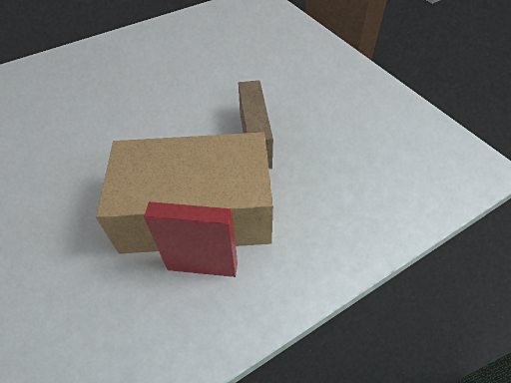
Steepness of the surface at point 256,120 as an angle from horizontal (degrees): 0
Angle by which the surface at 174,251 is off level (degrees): 90
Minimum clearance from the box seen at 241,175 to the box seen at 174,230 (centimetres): 1.0
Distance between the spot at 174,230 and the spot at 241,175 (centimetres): 12.0
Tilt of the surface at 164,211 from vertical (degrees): 90
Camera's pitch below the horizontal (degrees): 53
